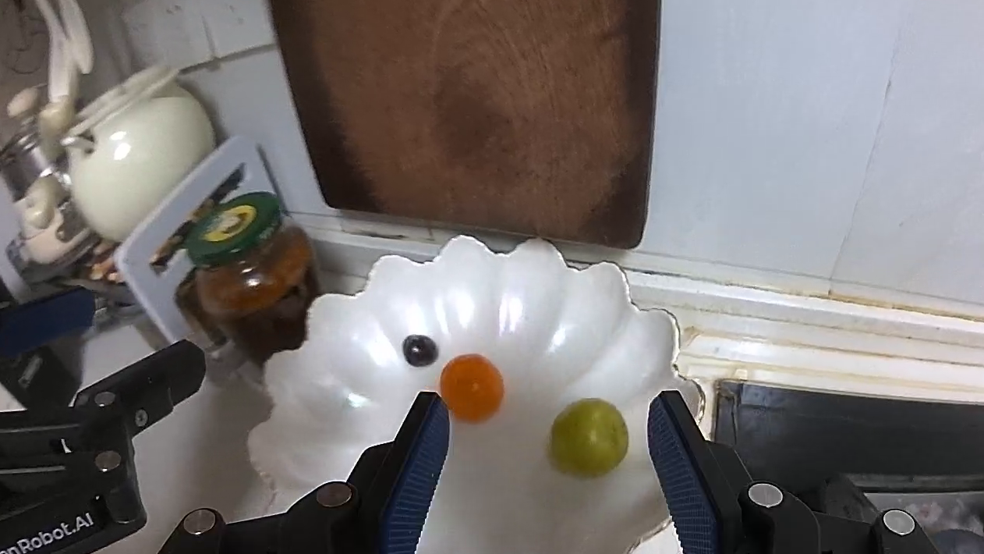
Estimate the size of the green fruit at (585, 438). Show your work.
True size ≈ 4.7 cm
Endpoints: (550, 438), (628, 438)
Size in the image = 628 - 550 = 78 px
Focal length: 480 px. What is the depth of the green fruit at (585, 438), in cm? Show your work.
Distance = focal length * true size / size in the image = 480 * 4.7 / 78 = 28.9 cm
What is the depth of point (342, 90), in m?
0.30
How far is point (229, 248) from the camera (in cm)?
27.3
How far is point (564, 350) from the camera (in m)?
0.36
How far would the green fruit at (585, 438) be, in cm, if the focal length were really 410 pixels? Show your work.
Distance = focal length * true size / size in the image = 410 * 4.7 / 78 = 24.7 cm
